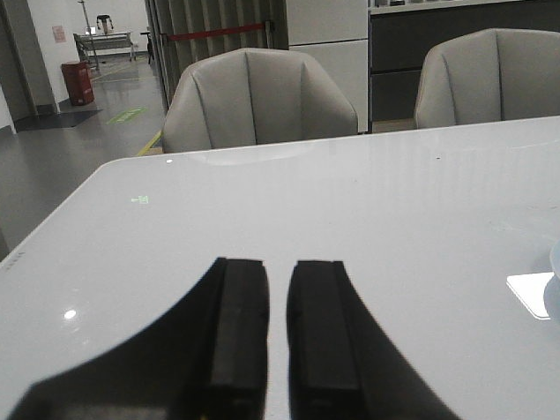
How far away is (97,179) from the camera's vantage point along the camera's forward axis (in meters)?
0.80

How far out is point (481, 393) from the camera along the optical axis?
30.6 centimetres

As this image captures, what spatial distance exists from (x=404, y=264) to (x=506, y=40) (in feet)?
2.85

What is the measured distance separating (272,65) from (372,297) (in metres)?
0.87

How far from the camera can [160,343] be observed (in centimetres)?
7.6

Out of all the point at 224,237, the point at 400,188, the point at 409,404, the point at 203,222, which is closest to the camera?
the point at 409,404

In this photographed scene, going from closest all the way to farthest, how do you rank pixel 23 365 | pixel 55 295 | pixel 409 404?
pixel 409 404, pixel 23 365, pixel 55 295

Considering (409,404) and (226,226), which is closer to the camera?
(409,404)

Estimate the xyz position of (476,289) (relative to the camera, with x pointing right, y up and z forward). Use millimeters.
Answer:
(183, -74, 408)

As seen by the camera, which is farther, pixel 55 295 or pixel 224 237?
pixel 224 237

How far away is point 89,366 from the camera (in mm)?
69

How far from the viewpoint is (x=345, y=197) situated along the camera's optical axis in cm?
63.1

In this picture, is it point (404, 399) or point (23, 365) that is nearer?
point (404, 399)

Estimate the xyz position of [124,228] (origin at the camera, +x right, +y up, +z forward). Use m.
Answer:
(-0.214, -0.025, 0.600)

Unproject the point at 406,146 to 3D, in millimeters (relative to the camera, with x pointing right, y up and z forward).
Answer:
(244, 123, 827)

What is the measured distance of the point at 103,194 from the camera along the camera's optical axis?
72.4 cm

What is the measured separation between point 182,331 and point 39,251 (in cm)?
56.1

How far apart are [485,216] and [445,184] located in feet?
0.36

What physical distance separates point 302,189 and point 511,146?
1.302 ft

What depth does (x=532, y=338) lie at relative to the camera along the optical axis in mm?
347

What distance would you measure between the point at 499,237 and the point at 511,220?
0.163 ft

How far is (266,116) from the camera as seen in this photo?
1.16 meters

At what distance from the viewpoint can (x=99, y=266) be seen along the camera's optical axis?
0.51 m
